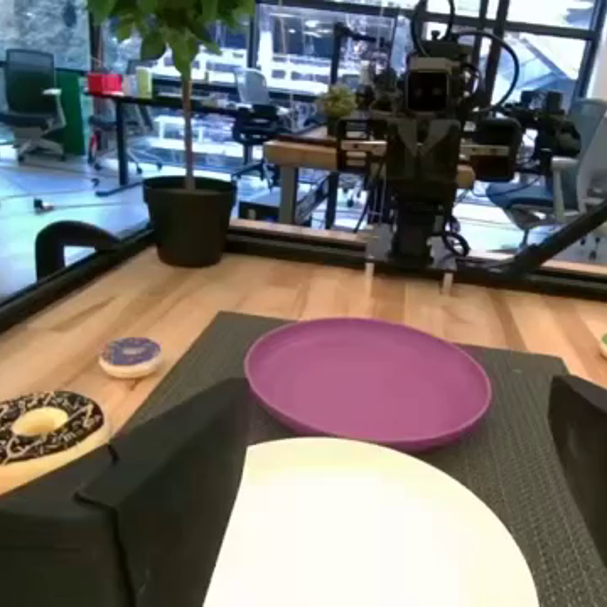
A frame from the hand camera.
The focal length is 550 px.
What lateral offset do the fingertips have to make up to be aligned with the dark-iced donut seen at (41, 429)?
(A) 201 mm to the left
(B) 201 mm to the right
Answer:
(A)
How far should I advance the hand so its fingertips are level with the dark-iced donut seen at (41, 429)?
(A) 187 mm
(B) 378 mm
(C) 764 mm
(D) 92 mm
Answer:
(A)
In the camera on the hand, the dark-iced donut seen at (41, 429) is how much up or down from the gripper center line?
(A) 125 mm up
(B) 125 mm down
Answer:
(B)
